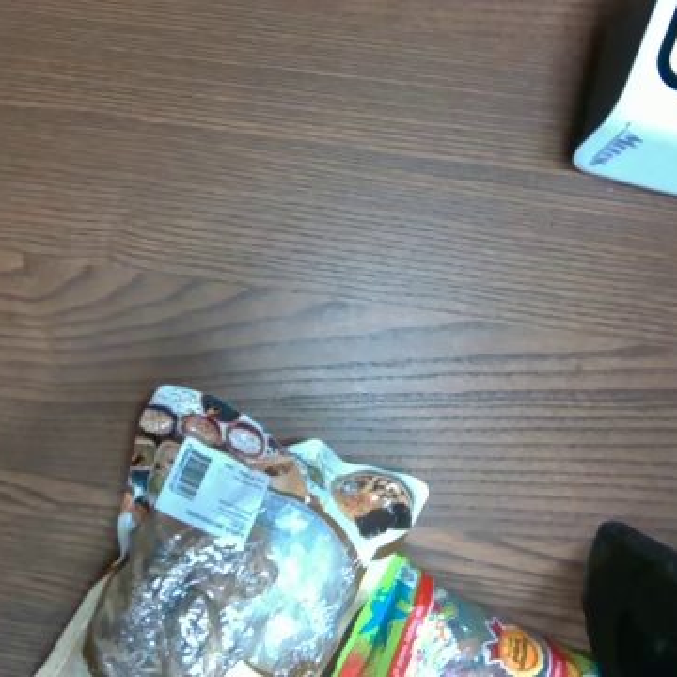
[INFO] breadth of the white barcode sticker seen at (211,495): 48 millimeters
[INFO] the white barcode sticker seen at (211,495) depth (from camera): 306 millimeters
